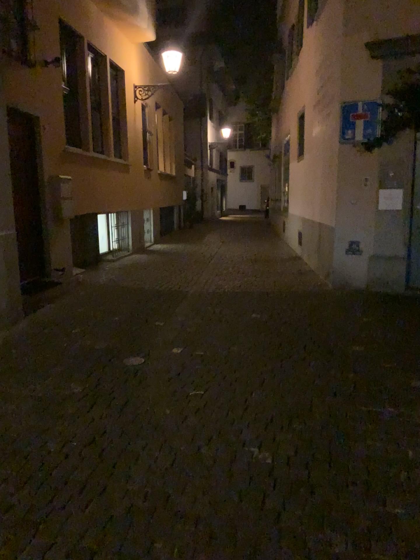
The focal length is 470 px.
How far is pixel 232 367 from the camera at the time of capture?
3988 millimetres

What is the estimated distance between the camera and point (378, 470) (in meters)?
2.54

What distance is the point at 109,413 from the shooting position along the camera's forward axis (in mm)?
3172

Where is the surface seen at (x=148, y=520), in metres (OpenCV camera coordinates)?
(-0.28, 1.15, 2.17)

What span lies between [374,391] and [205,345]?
166cm

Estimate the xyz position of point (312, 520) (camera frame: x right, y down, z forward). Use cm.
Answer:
(49, 116, 219)

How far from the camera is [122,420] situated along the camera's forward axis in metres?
3.09

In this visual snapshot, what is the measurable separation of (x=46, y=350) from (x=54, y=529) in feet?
7.74

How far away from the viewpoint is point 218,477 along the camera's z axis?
251 centimetres

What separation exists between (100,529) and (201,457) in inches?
29.3

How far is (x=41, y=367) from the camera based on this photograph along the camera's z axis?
3871 mm

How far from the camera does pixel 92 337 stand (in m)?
4.69

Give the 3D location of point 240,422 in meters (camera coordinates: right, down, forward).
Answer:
(0.21, 0.98, 3.08)

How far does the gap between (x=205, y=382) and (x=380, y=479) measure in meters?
1.56

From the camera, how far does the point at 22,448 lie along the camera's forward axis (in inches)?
107

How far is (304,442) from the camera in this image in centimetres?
284
